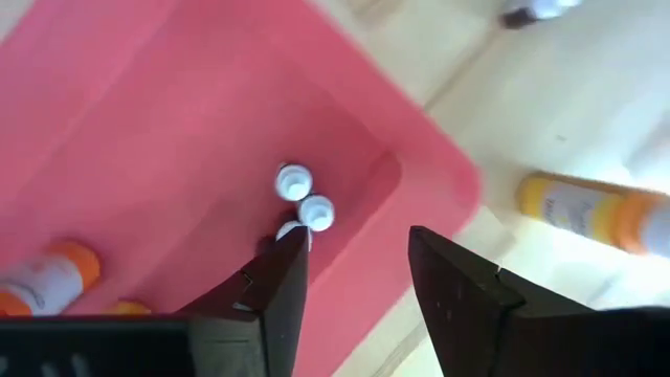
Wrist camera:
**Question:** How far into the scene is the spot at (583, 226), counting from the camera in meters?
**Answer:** Its depth is about 0.191 m.

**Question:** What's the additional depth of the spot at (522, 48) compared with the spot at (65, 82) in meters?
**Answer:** Depth difference is 0.043 m.

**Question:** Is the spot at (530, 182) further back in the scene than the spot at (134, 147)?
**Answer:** Yes

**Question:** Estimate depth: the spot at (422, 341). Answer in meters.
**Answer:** 0.250 m from the camera.

